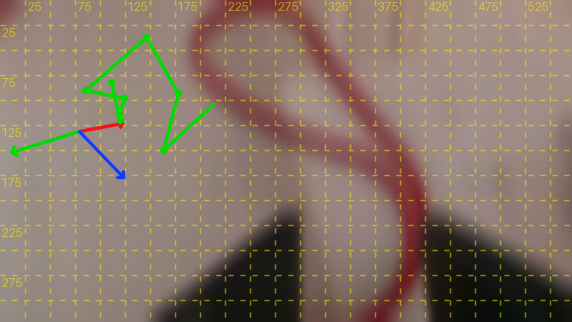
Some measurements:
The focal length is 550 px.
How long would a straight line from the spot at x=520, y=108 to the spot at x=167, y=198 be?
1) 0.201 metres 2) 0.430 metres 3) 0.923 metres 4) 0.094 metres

4)

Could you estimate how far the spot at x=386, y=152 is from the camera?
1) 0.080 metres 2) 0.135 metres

2)

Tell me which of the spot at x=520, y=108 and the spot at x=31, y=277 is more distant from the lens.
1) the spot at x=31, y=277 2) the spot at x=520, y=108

2)

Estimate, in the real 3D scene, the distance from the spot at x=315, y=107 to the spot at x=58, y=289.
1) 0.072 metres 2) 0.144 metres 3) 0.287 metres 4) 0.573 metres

1)

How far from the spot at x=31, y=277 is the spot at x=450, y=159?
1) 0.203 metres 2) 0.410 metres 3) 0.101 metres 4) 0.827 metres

3)

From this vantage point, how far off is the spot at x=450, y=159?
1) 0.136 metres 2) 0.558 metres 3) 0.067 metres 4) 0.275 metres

1)

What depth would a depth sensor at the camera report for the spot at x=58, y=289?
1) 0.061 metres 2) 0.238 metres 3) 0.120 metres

3)

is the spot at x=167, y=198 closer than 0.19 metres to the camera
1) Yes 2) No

1)

